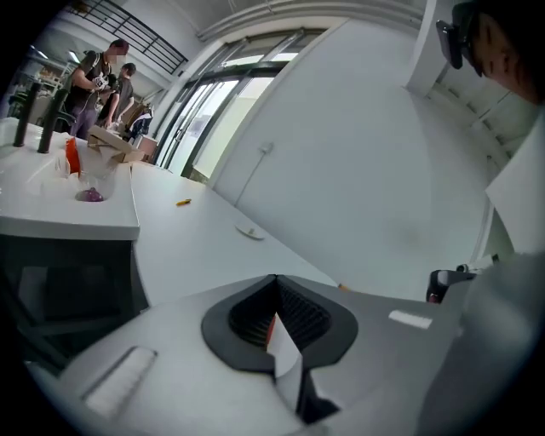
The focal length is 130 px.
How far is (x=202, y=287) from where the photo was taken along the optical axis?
194 millimetres

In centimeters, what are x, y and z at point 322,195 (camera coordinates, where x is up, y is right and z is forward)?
(11.2, 28.9, 73.0)

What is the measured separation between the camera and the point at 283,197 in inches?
32.03

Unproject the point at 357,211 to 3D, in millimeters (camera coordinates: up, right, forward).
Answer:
(15, 476, 657)

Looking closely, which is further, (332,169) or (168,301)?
(332,169)

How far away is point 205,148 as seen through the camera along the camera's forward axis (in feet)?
5.111

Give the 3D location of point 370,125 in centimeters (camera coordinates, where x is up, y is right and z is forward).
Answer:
(58.6, 64.2, 62.6)

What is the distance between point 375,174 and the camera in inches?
24.54

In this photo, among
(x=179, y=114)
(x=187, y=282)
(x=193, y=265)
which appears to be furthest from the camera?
(x=179, y=114)

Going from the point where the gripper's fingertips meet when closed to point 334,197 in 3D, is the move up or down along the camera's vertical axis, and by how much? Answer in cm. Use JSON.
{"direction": "up", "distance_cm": 15.4}

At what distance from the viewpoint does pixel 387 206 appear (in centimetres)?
59.4

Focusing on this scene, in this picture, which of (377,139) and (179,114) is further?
(179,114)

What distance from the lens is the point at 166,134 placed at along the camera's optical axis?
79.29 inches

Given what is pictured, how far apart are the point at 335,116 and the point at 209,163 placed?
58.65 inches

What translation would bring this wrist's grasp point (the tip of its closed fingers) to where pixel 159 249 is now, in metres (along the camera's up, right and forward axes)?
(-0.018, -0.233, 0.091)

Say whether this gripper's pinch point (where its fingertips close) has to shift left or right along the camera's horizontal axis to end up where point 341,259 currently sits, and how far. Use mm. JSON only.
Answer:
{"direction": "right", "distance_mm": 379}

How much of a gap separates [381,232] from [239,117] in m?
1.834

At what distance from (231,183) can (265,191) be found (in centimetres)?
30.1

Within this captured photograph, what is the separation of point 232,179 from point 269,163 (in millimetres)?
321

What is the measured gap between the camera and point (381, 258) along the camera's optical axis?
0.586m

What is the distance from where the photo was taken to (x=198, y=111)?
5.464 ft

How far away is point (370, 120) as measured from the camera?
2.043 ft

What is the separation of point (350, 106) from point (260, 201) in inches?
37.52

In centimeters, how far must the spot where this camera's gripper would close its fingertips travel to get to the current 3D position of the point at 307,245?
67.3

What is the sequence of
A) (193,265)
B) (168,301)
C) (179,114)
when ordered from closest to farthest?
(168,301) → (193,265) → (179,114)

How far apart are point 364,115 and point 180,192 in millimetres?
1209

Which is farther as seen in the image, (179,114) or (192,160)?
(179,114)
